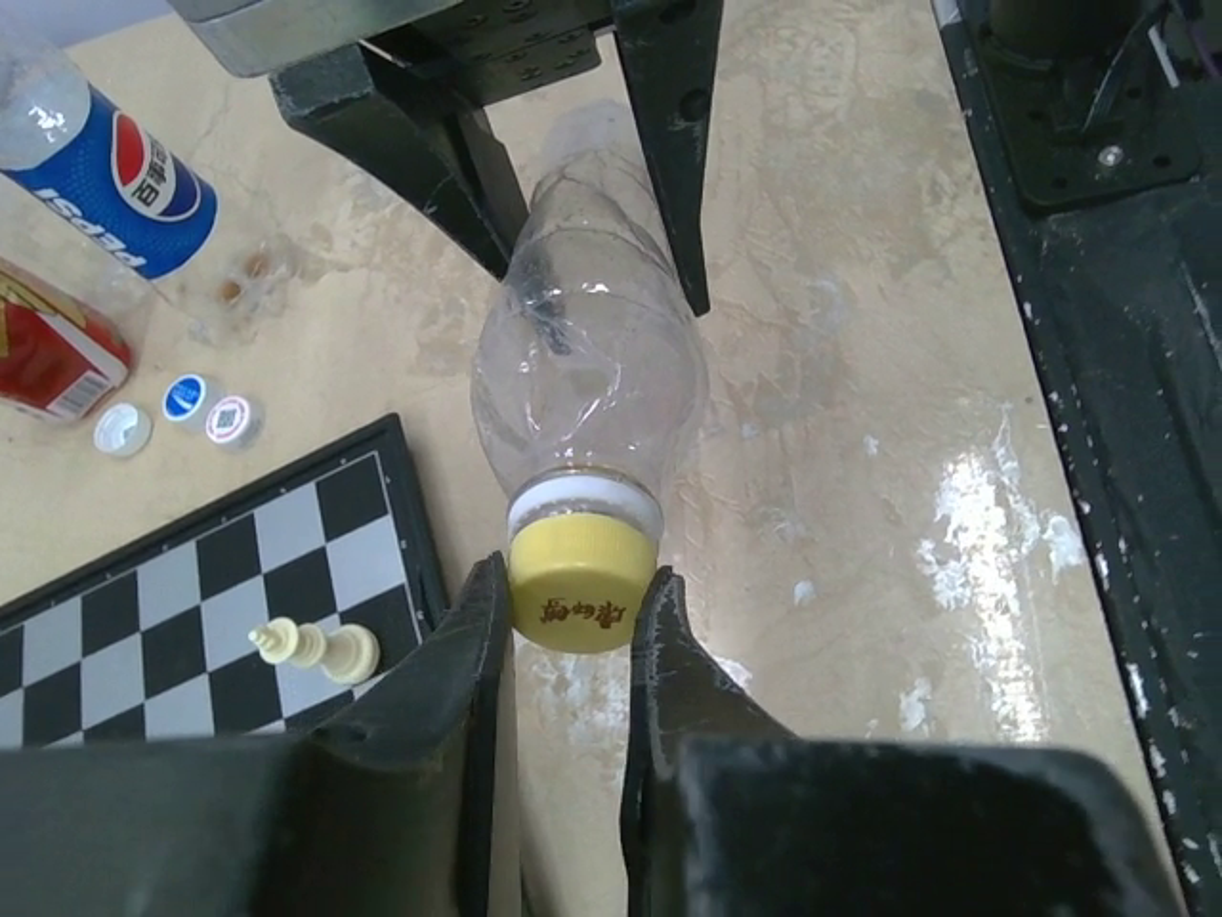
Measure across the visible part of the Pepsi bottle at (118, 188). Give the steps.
Actual size ≈ 5.6 cm
Edge pixels: (84, 231), (158, 142)
Size in pixels = √((158 − 84)² + (231 − 142)²) = 116 px
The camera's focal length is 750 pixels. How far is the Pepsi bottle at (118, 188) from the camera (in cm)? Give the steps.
Distance = focal length × actual size ÷ size in pixels = 750 × 5.6 ÷ 116 = 36.2 cm
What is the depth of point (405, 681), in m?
0.09
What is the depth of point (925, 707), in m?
0.28
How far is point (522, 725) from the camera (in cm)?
31.7
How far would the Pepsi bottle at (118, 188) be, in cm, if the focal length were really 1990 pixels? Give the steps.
Distance = focal length × actual size ÷ size in pixels = 1990 × 5.6 ÷ 116 = 96.1 cm
